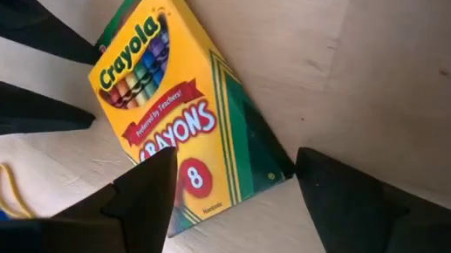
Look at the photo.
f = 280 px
What's the depth of the yellow-green Crayola crayon box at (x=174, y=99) in this frame?
(A) 226 millimetres (B) 123 millimetres
(B) 123 millimetres
what correction lines the end effector up with the yellow-green Crayola crayon box? horizontal and vertical
(A) left by 28 millimetres; up by 17 millimetres (B) right by 28 millimetres; up by 17 millimetres
(A) left by 28 millimetres; up by 17 millimetres
